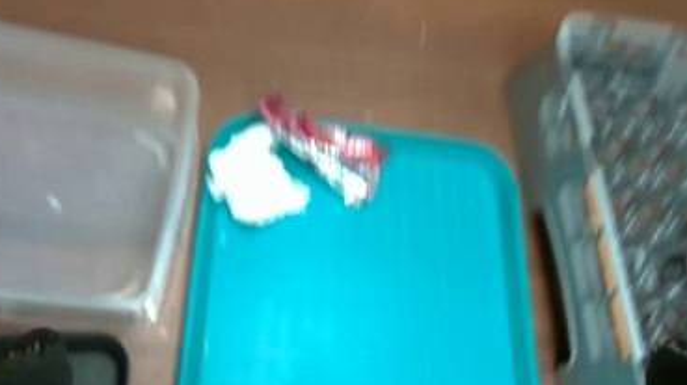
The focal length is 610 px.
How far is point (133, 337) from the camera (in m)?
0.47
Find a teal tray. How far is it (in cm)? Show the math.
Location: (362, 358)
Endpoints: (188, 304), (529, 304)
Span in the image = 529 - 188 = 341 px
Actual span ≈ 30.5 cm
Depth = focal length × actual span / span in the image = 610 × 30.5 / 341 = 54.6 cm
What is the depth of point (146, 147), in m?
0.53
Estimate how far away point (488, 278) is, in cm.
57.5
